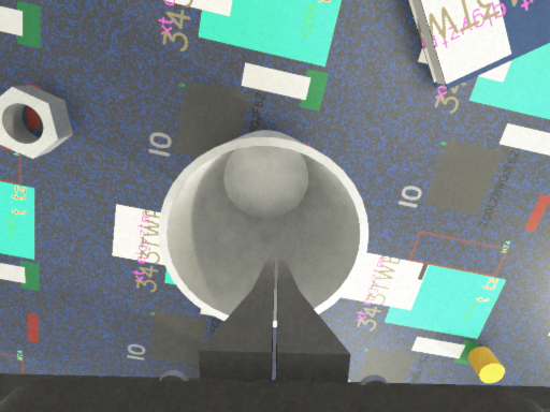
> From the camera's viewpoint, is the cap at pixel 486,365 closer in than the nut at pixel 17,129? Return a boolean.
False
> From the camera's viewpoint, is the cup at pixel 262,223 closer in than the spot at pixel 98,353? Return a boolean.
True
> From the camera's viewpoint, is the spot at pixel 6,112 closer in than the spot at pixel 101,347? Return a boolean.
True
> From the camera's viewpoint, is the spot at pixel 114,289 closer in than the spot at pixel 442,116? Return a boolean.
False
